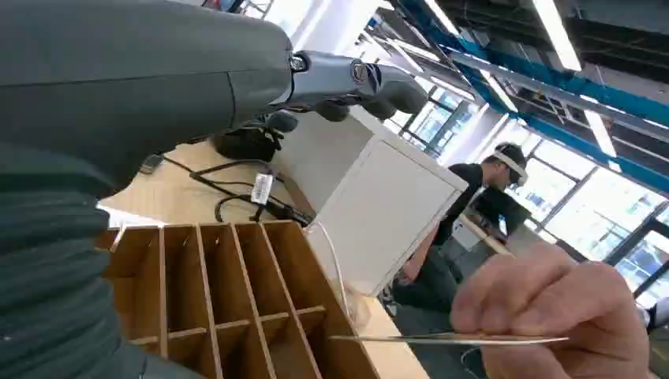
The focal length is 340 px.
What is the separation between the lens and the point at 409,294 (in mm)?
1777

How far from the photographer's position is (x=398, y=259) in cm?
54.1

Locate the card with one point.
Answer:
(450, 340)
